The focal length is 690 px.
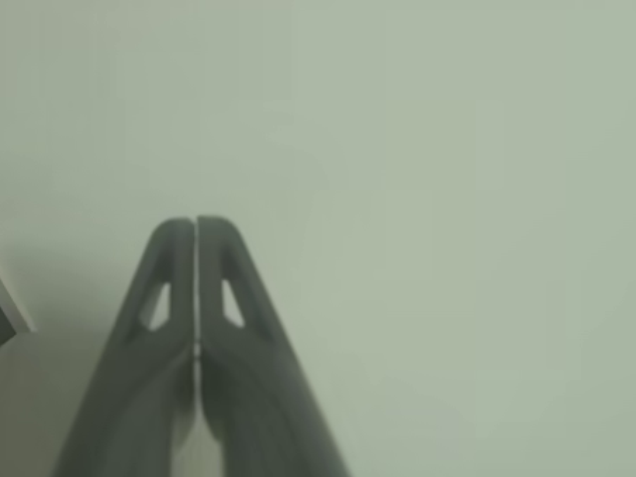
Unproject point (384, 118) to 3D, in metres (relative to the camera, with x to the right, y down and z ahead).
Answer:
(0.070, -0.126, 0.732)

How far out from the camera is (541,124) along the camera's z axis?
0.742 metres

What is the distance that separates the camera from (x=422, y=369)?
99.5 centimetres

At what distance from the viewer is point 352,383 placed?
1018 mm

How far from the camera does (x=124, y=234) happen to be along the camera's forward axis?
2.721 feet

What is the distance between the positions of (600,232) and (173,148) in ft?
1.616

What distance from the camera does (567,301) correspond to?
2.975ft

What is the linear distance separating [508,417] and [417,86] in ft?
1.866

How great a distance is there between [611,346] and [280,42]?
1.971 feet

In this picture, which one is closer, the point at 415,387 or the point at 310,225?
the point at 310,225

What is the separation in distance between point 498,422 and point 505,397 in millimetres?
61

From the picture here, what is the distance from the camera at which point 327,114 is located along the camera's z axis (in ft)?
2.384

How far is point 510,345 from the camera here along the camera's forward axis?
3.147ft

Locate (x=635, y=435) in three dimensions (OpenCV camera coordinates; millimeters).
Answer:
(453, 282, 1082)

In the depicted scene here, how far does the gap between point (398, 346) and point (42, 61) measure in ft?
1.930

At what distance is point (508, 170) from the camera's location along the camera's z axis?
0.779 m

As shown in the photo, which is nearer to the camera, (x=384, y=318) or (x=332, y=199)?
(x=332, y=199)

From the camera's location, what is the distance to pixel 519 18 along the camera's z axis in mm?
666

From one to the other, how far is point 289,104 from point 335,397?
0.493m

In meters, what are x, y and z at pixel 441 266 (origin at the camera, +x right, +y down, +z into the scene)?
(0.147, 0.033, 0.870)
